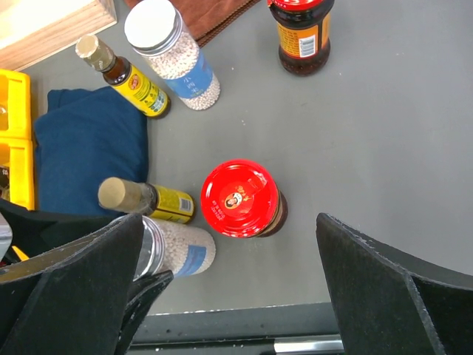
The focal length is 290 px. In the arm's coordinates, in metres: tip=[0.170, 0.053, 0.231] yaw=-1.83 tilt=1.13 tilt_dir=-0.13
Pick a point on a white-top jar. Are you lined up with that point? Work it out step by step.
White-top jar: at (157, 31)
Spot straight below the gripper: (260, 231)
Offset right in the image ~ -0.093 m
Offset up in the image ~ 0.191 m
Image right, in the arm's axes = (cos(yaw), sin(yaw)) = (cos(-1.83), sin(-1.83)) = (-0.256, -0.967)
Image up, in the arm's axes = (-sin(yaw), cos(yaw)) = (0.967, -0.256)
Move = offset right * image right + offset up * image up = -0.093 * (-0.256, -0.967) + 0.191 * (0.967, -0.256) = (0.209, 0.041) m
Goal = tip + move = (0.170, 0.053) + (0.209, 0.041) = (0.379, 0.094) m
Length of the move = sqrt(0.209**2 + 0.041**2) = 0.213 m
Lined up (within 0.02 m)? 0.213 >= 0.02, so no
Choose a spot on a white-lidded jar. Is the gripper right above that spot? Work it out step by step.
White-lidded jar: at (178, 248)
Spot straight below the gripper: (260, 231)
Offset right in the image ~ -0.085 m
Offset up in the image ~ -0.013 m
Image right, in the arm's axes = (cos(yaw), sin(yaw)) = (cos(-1.83), sin(-1.83)) = (-0.256, -0.967)
Image up, in the arm's axes = (-sin(yaw), cos(yaw)) = (0.967, -0.256)
Move = offset right * image right + offset up * image up = -0.085 * (-0.256, -0.967) + (-0.013) * (0.967, -0.256) = (0.009, 0.086) m
Goal = tip + move = (0.170, 0.053) + (0.009, 0.086) = (0.179, 0.139) m
Length of the move = sqrt(0.009**2 + 0.086**2) = 0.086 m
Lined up (within 0.02 m)? 0.086 >= 0.02, so no
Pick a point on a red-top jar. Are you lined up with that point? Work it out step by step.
Red-top jar: at (244, 203)
Spot straight below the gripper: (260, 231)
Offset right in the image ~ -0.011 m
Offset up in the image ~ 0.022 m
Image right, in the arm's axes = (cos(yaw), sin(yaw)) = (cos(-1.83), sin(-1.83)) = (-0.256, -0.967)
Image up, in the arm's axes = (-sin(yaw), cos(yaw)) = (0.967, -0.256)
Move = offset right * image right + offset up * image up = -0.011 * (-0.256, -0.967) + 0.022 * (0.967, -0.256) = (0.024, 0.005) m
Goal = tip + move = (0.170, 0.053) + (0.024, 0.005) = (0.194, 0.058) m
Length of the move = sqrt(0.024**2 + 0.005**2) = 0.025 m
Lined up (within 0.02 m)? 0.025 >= 0.02, so no
